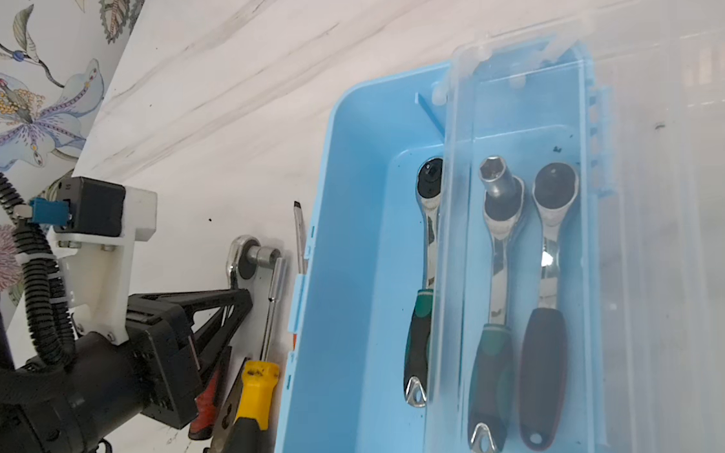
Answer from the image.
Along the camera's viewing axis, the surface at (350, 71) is 0.398 metres out.
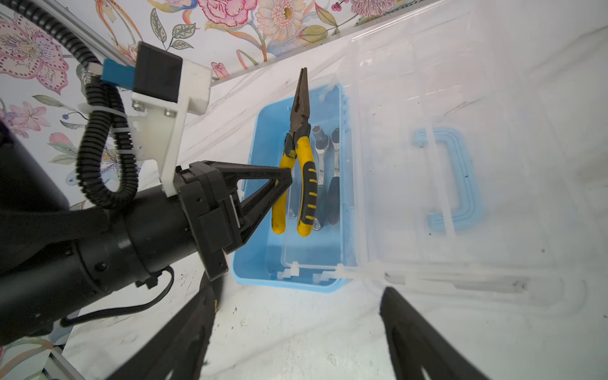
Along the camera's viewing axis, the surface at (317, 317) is 0.275 metres out.
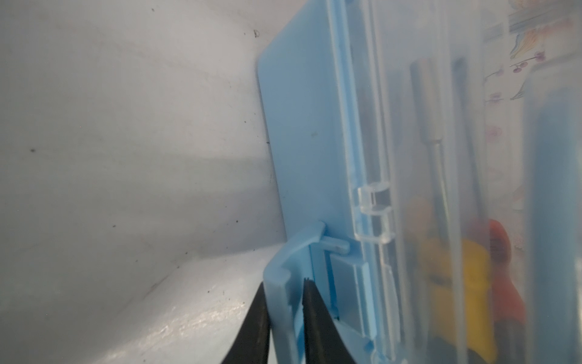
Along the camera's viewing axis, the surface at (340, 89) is 0.076 metres out.
